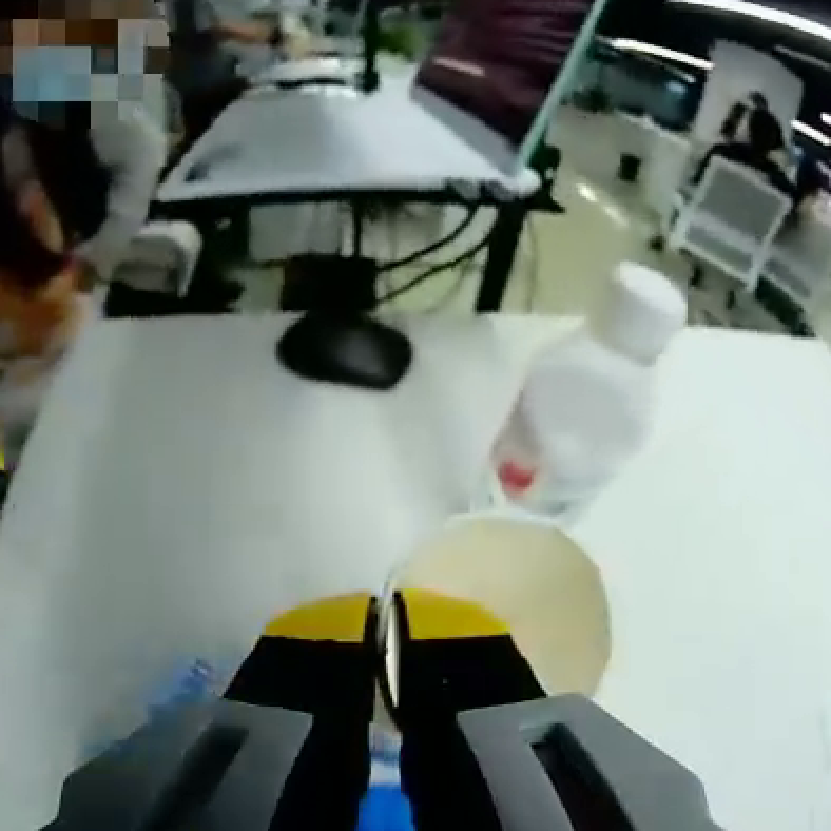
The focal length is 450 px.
Seen from the reverse side of a transparent slide of this photo, which side of the cup is the black mouse on: right or left? Answer: Right
If this photo were rotated 180 degrees, would the cup end up right of centre? Answer: No
Should a planner that only sees the left half of the picture be able to grasp the bottle at pixel (x=589, y=403)? Answer: No
Suppose this picture is shown in a mirrored, selfie-style preview. Does the black mouse appear on the right or left side of the bottle at pixel (x=589, y=403)? Answer: Right
